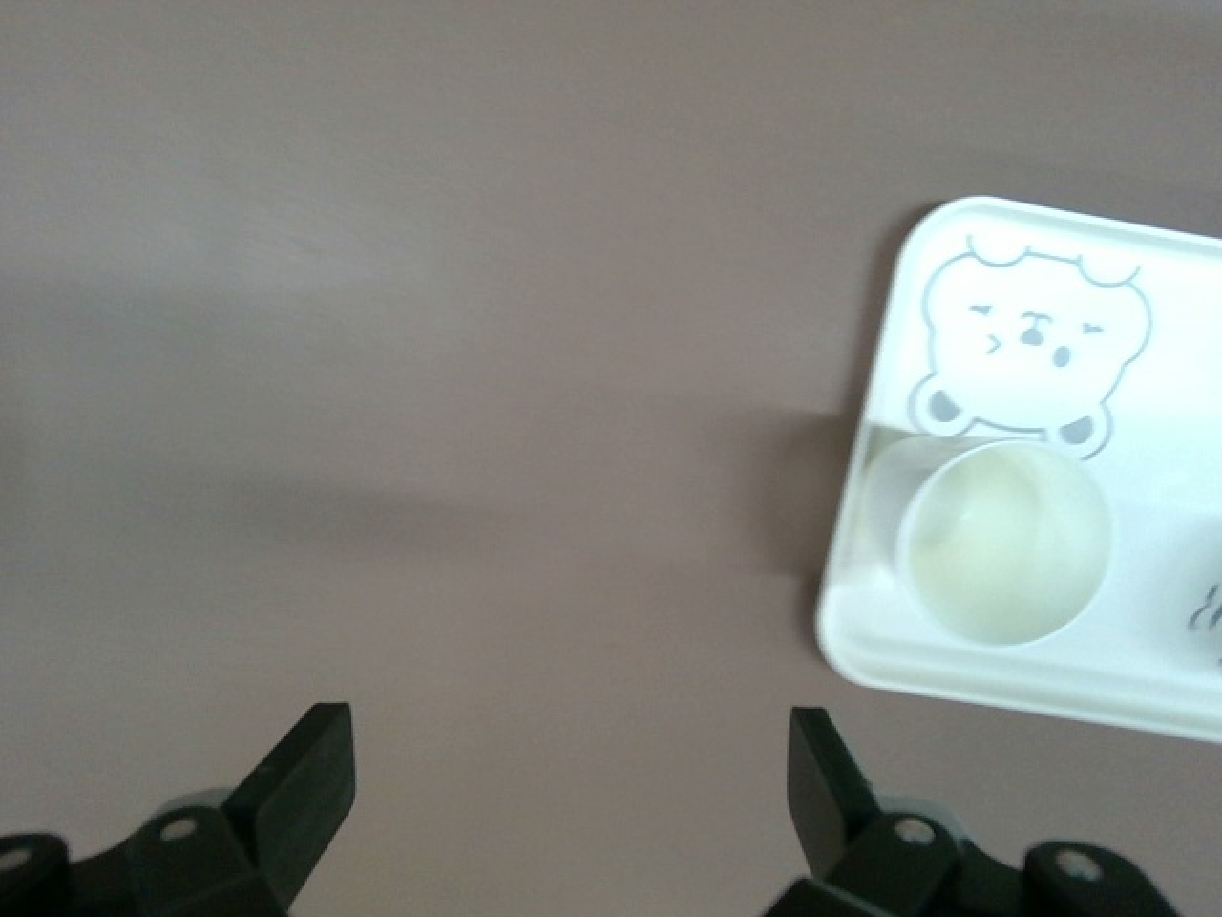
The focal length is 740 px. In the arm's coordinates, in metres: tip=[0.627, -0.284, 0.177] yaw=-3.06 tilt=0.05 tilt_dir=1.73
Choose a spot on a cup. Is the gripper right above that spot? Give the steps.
Cup: at (995, 530)
Where the gripper would land: (593, 548)
Offset right in the picture ≈ 0.185 m
Offset up in the picture ≈ 0.005 m
Picture right, in the arm's axes = (cos(yaw), sin(yaw)) = (cos(-3.06), sin(-3.06)) = (-0.997, -0.082)
Picture up, in the arm's axes = (-sin(yaw), cos(yaw)) = (0.082, -0.997)
Move = offset right · picture right + offset up · picture up = 0.185 · (-0.997, -0.082) + 0.005 · (0.082, -0.997) = (-0.184, -0.020) m
Goal = tip + move = (0.627, -0.284) + (-0.184, -0.020) = (0.443, -0.304) m
Length of the move = √((-0.184)² + (-0.020)²) = 0.185 m
Lined up (within 0.02 m)? 0.185 ≥ 0.02, so no
